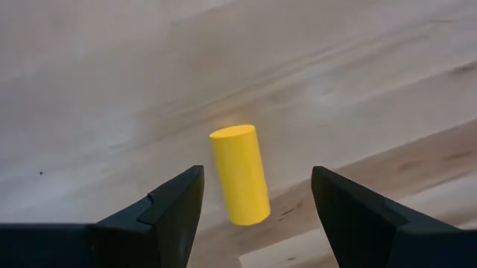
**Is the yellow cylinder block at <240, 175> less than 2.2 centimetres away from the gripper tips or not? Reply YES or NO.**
NO

